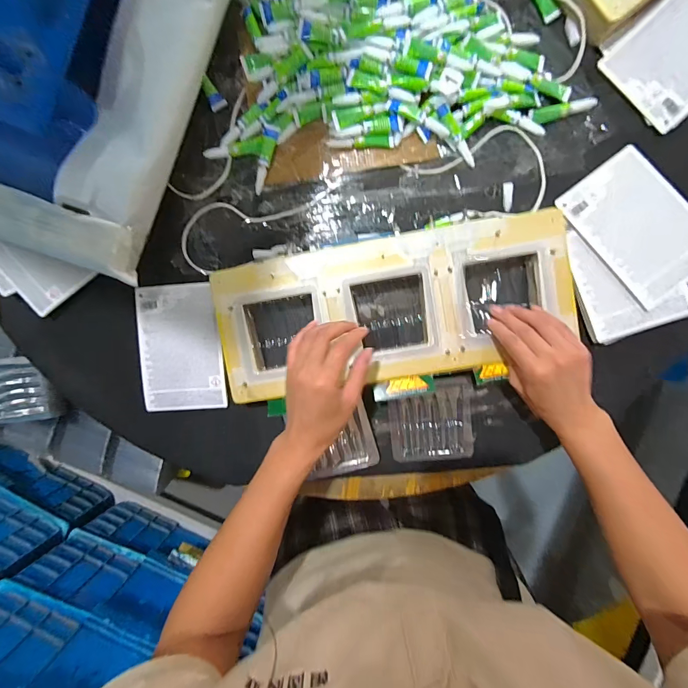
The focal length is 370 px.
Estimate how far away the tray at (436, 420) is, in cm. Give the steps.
Opposite edges: (388, 419), (471, 419)
Physical size ~ 11.1 cm
Size in the image = 471 - 388 = 83 px
Distance = focal length * physical size / size in the image = 370 * 11.1 / 83 = 49.5 cm
